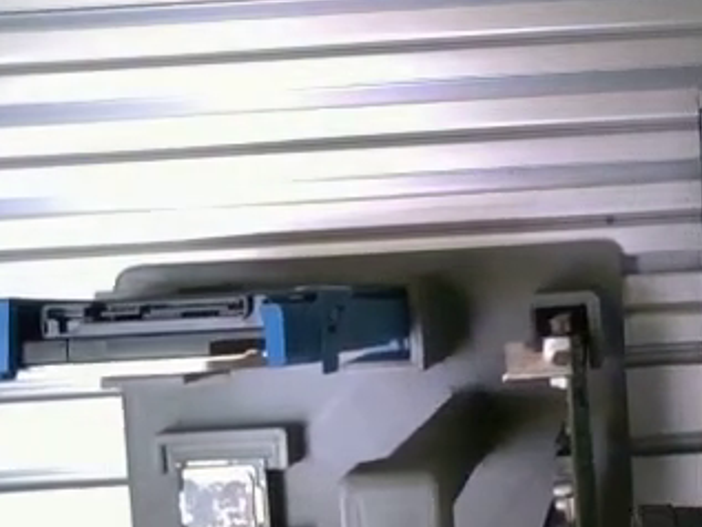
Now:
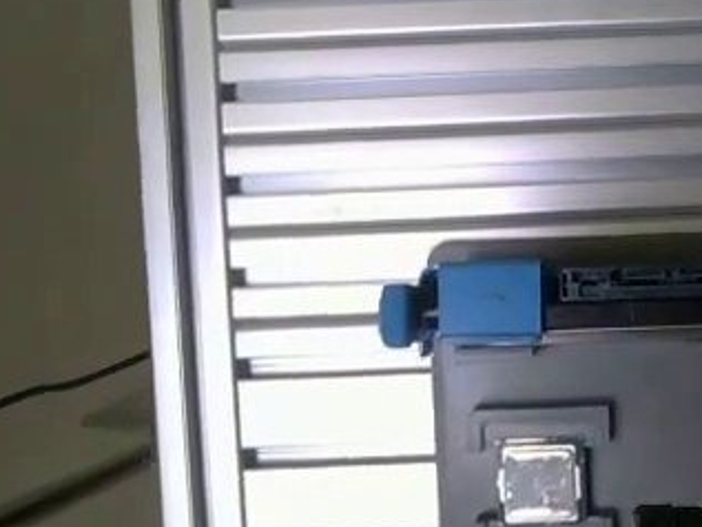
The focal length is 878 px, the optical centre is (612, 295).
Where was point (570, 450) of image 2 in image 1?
[249, 472]
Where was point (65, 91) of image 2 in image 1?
out of view
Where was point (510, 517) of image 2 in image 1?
out of view
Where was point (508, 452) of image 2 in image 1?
[188, 476]
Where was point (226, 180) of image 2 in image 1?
out of view
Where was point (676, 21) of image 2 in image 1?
[359, 42]
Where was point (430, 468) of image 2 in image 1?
[124, 491]
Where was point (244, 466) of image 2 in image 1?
out of view
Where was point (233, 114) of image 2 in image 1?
out of view
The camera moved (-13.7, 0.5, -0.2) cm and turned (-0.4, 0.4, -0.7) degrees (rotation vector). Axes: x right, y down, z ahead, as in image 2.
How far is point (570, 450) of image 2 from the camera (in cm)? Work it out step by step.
Match in image 1: (249, 472)
Lens distortion: small
Without the rotation = (249, 472) rotated by (0.4, -0.4, 0.7) degrees = (240, 462)
Disparity in x = 240 - 570 = -330 px
Pixels from centre = 240 - 612 = -372 px
Depth = (focal length × move right - pixels from centre × move ahead) / disparity = (878 × (-13.7) - (-372) × (-0.2)) / (-330) = (-12028.6 - 74.4) / (-330) = -12103 / (-330) = 36.7 cm
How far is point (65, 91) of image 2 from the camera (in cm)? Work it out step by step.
Match in image 1: out of view, so can't triangulate
Estimated depth ≈ 116.0 cm
